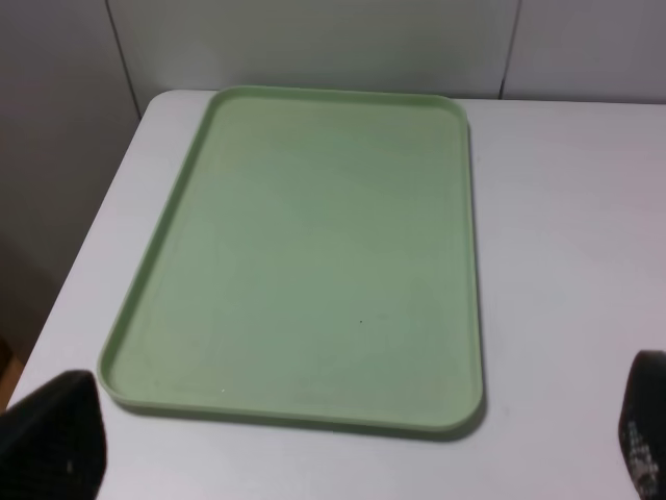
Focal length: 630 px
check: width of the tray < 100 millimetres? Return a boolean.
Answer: False
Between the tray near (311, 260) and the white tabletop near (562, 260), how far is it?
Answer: 207 millimetres
